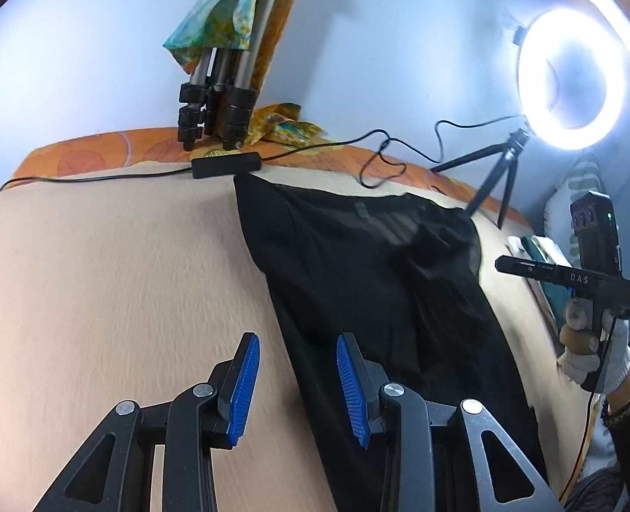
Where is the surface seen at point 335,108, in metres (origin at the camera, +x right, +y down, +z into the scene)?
(0.029, -0.186, 0.298)

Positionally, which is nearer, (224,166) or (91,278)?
(91,278)

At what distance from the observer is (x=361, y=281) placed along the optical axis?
0.630ft

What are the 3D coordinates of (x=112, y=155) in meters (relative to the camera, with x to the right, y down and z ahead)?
(-0.209, -0.110, 0.204)

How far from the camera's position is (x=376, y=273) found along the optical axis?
0.667ft

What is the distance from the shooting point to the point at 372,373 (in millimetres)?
84

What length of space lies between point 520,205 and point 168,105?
2.705ft

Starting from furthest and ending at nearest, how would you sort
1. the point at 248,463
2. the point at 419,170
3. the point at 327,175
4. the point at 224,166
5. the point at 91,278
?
the point at 419,170
the point at 327,175
the point at 224,166
the point at 91,278
the point at 248,463

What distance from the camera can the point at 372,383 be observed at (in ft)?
0.258

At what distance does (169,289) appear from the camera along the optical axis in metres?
0.148

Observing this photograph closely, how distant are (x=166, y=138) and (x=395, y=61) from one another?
0.942 ft

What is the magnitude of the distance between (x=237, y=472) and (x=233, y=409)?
0.072 meters

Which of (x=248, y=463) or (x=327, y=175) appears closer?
(x=248, y=463)

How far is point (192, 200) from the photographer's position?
20.1cm

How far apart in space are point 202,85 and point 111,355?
229 mm

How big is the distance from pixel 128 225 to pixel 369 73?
1.003 feet

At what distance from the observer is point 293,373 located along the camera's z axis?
143 millimetres

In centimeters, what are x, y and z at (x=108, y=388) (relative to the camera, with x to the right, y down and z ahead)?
(-11.1, 7.0, 9.7)

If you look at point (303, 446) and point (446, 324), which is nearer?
point (303, 446)

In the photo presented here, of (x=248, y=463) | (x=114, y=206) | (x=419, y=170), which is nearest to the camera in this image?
(x=248, y=463)

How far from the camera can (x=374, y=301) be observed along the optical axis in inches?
7.25

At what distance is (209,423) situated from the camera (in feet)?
0.199

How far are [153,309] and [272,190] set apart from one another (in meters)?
0.123
